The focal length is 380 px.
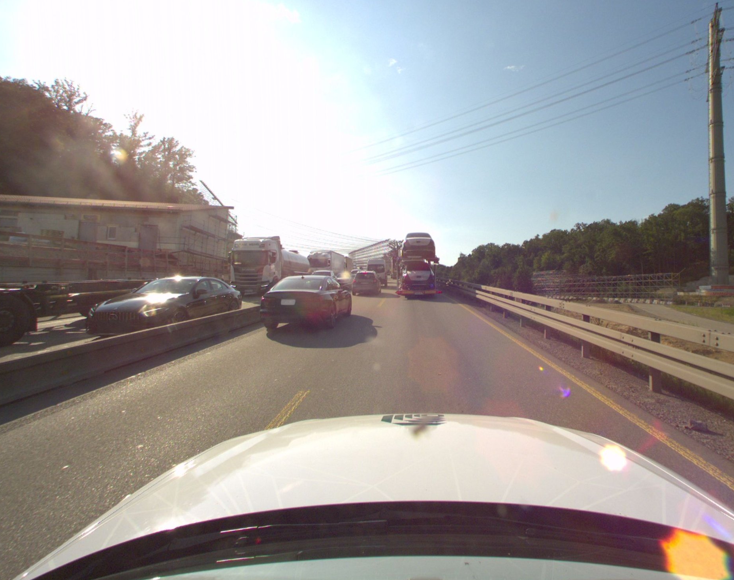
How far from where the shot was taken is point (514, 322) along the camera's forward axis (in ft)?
36.9

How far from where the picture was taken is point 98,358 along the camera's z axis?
6.45 m

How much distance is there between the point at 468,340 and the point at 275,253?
64.5 ft

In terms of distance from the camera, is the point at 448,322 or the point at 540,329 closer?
the point at 540,329

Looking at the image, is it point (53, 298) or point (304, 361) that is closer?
point (304, 361)

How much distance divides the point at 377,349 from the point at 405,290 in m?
13.4

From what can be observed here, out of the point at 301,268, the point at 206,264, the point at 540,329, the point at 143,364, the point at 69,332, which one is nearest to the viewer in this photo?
the point at 143,364

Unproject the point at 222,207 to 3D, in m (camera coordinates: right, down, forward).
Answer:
(-15.52, -9.00, 43.48)

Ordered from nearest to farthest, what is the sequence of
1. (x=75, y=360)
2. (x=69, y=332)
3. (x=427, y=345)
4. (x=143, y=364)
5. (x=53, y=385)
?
(x=53, y=385) → (x=75, y=360) → (x=143, y=364) → (x=427, y=345) → (x=69, y=332)

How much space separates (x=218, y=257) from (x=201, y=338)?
1340 inches

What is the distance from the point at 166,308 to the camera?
962cm

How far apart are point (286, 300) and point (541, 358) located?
607 centimetres

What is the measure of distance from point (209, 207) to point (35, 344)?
113ft

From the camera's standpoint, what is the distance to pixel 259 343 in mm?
8773

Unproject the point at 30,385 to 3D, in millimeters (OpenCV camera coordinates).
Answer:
(-4142, 1163, 5344)

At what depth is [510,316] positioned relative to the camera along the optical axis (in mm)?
13004

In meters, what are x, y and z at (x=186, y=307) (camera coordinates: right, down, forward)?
(-4.49, 0.42, 10.32)

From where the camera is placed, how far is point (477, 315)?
12.9 meters

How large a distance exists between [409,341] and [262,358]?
9.90 ft

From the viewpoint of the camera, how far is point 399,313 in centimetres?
1420

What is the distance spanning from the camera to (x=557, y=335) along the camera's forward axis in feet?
30.5

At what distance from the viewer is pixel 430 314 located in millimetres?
13583

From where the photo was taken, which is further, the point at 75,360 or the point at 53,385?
the point at 75,360
